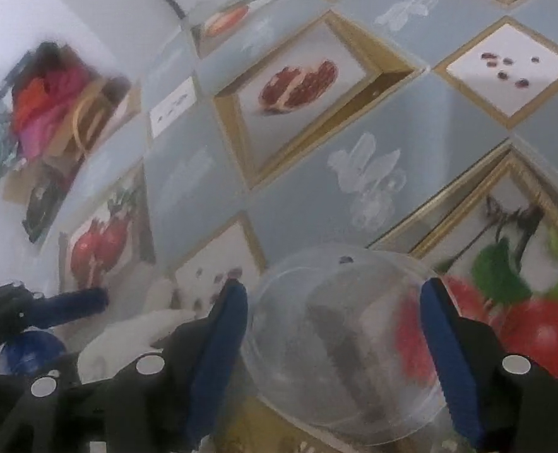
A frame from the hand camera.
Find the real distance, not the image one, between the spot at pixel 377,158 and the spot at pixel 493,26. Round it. 5 inches
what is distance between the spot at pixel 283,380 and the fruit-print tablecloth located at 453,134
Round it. 6 inches
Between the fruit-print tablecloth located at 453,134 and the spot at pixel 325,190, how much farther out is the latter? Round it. 1 inch
